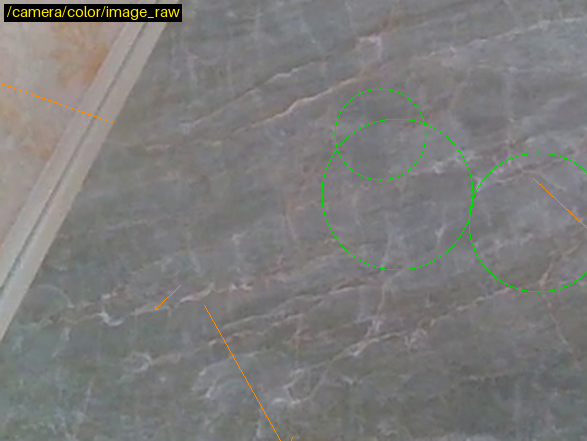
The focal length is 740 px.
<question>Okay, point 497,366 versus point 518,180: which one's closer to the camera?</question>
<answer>point 497,366</answer>
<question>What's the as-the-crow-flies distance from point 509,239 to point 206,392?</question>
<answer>11cm</answer>
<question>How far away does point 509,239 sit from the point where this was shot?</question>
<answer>24cm</answer>
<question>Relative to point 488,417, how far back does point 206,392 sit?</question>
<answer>5cm</answer>
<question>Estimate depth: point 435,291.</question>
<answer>24cm</answer>
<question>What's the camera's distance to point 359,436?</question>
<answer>22cm</answer>
